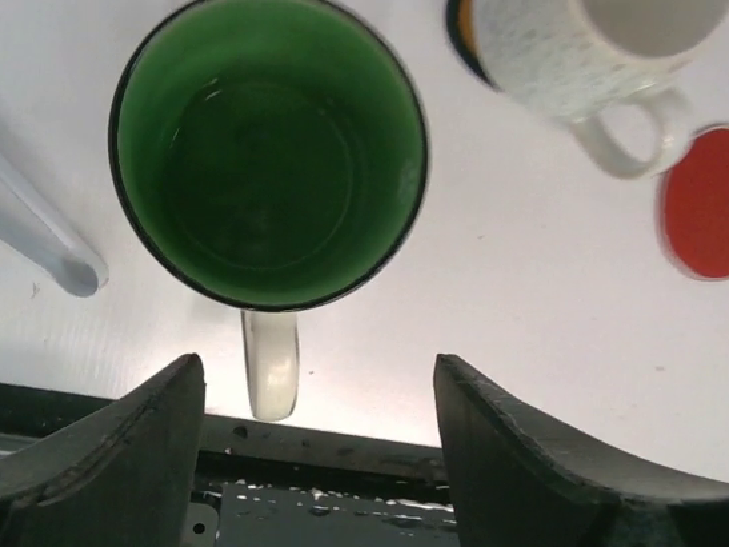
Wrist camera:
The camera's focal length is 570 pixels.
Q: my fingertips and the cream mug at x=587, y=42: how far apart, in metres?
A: 0.168 metres in a straight line.
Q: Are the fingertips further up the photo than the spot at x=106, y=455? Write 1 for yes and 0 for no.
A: 1.
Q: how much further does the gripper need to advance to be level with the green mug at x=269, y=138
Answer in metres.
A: Something like 0.156 metres.
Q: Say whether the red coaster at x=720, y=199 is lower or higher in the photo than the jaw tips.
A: The red coaster at x=720, y=199 is higher in the photo.
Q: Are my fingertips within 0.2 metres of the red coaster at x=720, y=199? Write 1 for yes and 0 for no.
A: 0
